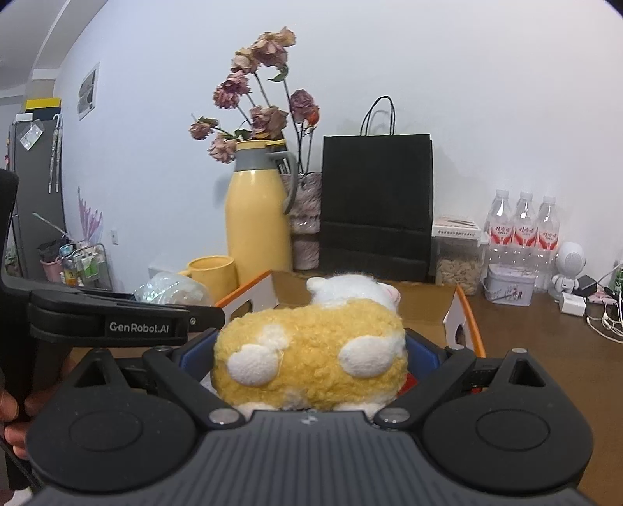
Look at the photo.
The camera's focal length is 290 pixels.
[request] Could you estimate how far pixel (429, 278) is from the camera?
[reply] About 64.3 centimeters.
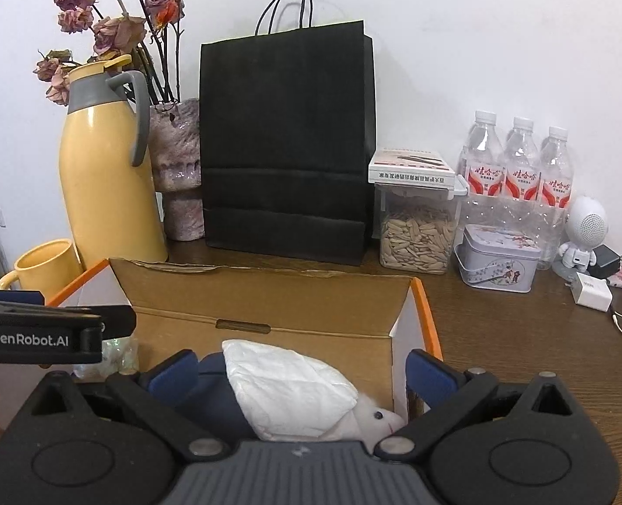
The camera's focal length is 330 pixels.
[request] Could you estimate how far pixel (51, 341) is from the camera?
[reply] About 9.1 centimeters.
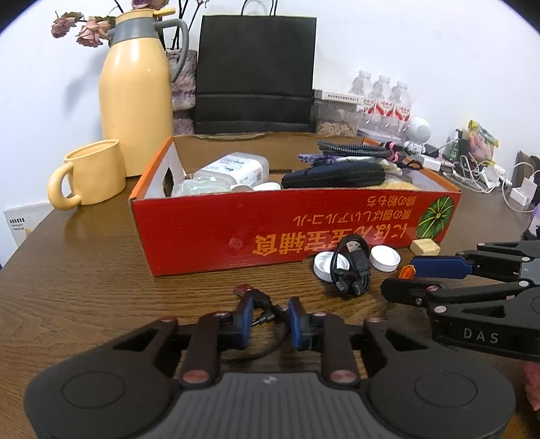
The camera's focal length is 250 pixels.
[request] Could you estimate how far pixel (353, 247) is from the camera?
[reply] About 20.0 centimeters.
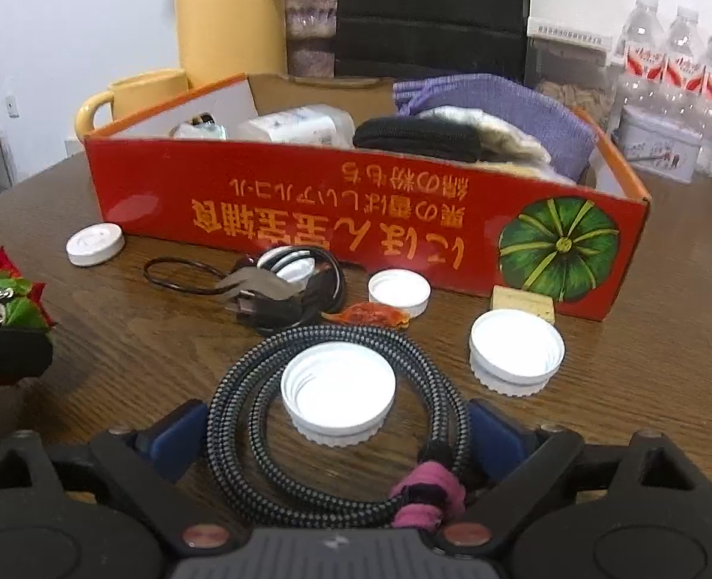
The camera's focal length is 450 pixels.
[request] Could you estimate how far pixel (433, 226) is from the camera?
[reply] About 20.9 centimeters.
